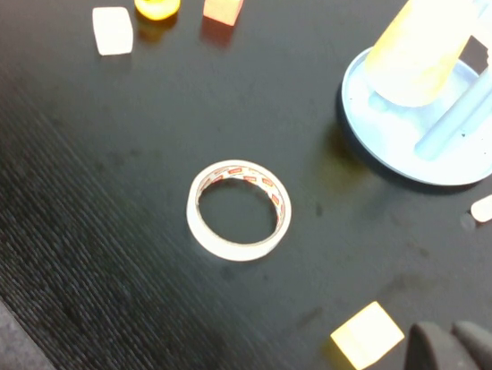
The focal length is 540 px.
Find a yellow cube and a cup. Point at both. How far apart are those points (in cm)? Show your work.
Yellow cube: pixel (367, 334), depth ~ 42.5 cm
Cup: pixel (419, 46), depth ~ 47.5 cm
Gap across the image ~ 24.8 cm
Depth gap = 47.5 - 42.5 = 5.0 cm
Total distance = sqrt(gap across the image**2 + depth gap**2) = sqrt(24.8**2 + 5.0**2) = 25.3 cm
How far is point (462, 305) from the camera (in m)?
0.500
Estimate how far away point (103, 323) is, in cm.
41.9
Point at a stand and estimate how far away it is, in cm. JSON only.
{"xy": [391, 155], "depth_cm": 56.5}
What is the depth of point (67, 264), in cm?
43.6
